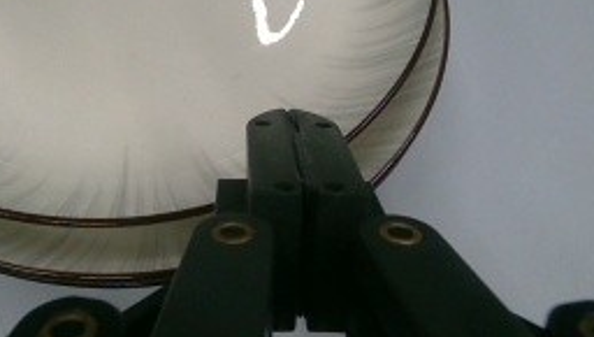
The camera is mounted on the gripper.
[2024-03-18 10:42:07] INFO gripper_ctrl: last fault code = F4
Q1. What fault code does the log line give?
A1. The log gives the fault code as F4.

Q2. Tell which is farther away: the surface at (59,128) or the surface at (374,210).
A2. The surface at (59,128).

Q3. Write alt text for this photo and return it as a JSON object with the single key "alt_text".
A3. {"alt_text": "A dark robot gripper with closed fingers over the brown rims of two stacked cream plates on a pale surface"}

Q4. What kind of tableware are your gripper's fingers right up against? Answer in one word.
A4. Plate

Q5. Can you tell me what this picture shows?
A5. It shows my dark gripper, with its fingers together, at the edge of two stacked cream-coloured plates with brown rims on a pale surface.

Q6. What distance is the top plate at (93,26) from the camera at in cm?
A6. Roughly 16.6 cm.

Q7. What depth would a depth sensor at the camera report for the surface at (256,205) in cm?
A7. Roughly 7.9 cm.

